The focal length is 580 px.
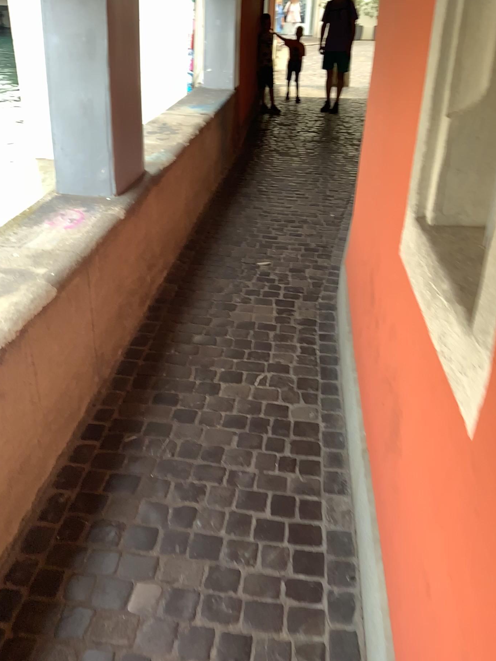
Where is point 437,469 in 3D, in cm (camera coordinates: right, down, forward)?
(34, 25, 106)

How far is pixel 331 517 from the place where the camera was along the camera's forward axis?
6.05 ft

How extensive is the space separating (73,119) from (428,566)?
7.29 ft

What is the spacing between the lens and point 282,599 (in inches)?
62.5

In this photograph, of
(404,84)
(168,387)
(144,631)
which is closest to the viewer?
(144,631)

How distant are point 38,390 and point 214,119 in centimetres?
338

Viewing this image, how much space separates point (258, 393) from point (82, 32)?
5.28ft

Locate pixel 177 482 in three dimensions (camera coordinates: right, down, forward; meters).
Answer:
(-0.24, 0.51, 1.95)

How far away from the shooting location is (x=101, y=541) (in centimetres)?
173

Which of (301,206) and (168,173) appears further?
(301,206)

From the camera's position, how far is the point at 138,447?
82.1 inches

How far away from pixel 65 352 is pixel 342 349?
1.26m

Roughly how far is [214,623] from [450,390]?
0.93 metres

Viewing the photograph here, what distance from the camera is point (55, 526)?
177 centimetres

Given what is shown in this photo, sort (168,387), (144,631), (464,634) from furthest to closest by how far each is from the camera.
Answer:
(168,387) > (144,631) > (464,634)

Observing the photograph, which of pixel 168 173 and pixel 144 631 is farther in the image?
pixel 168 173

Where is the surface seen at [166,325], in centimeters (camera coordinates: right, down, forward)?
(-40, -2, 283)

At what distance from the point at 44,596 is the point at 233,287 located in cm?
197

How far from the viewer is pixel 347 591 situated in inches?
63.4

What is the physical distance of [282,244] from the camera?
384cm

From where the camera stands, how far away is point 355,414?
203 cm

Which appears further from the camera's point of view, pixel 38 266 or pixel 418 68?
pixel 38 266

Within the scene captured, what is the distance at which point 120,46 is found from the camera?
2448mm
